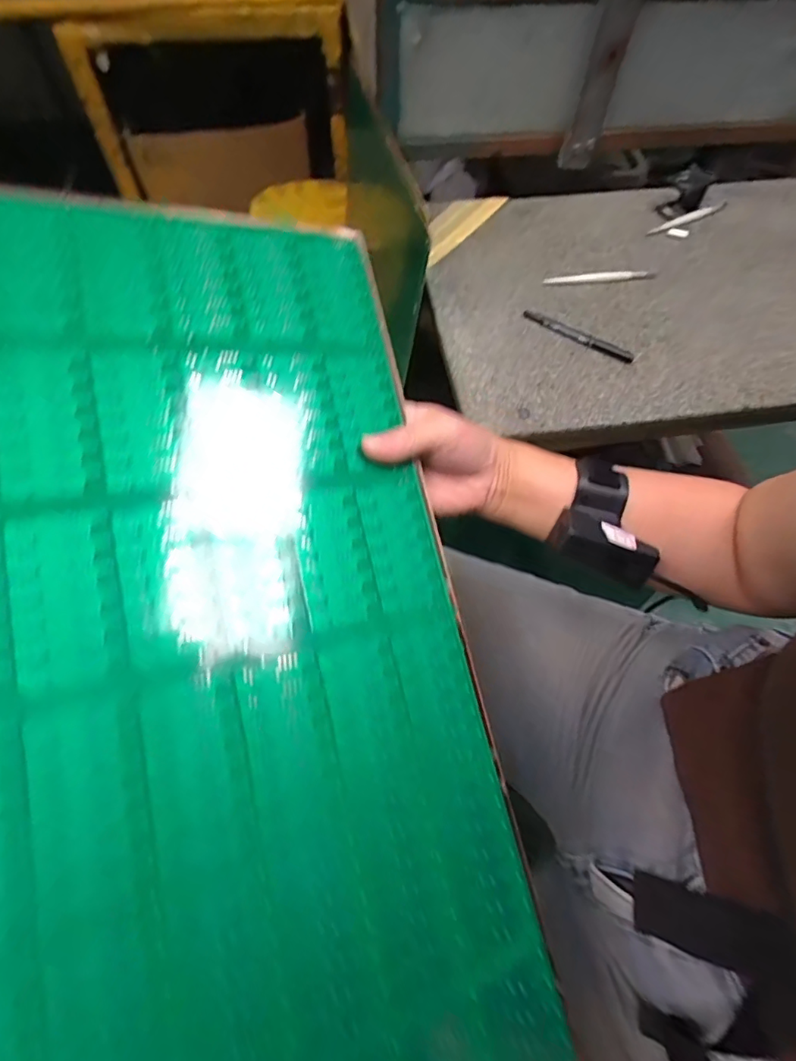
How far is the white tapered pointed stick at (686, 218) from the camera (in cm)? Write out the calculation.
Edge pixels: (647, 235), (726, 205)
Physical size ~ 13.0 cm
Size in the image = sqrt((726 - 647)**2 + (235 - 205)**2) = 85 px
Focal length ~ 540 px
Depth = focal length * physical size / size in the image = 540 * 13.0 / 85 = 82.6 cm
